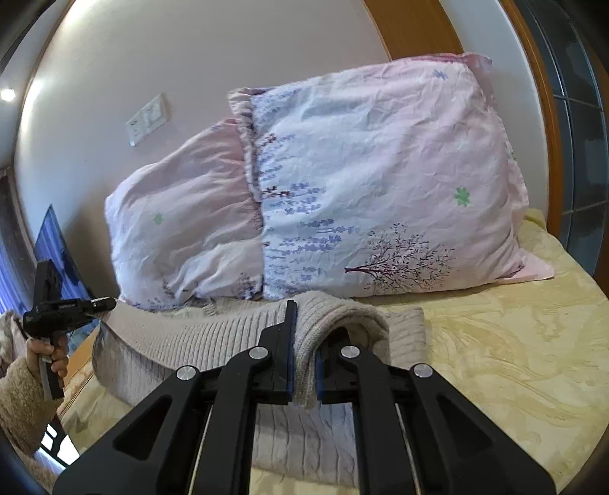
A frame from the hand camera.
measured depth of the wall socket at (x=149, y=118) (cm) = 45.1
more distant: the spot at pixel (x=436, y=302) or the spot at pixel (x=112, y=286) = spot at pixel (x=112, y=286)
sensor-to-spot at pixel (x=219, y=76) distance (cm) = 38.3
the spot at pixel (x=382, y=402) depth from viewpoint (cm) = 5.3
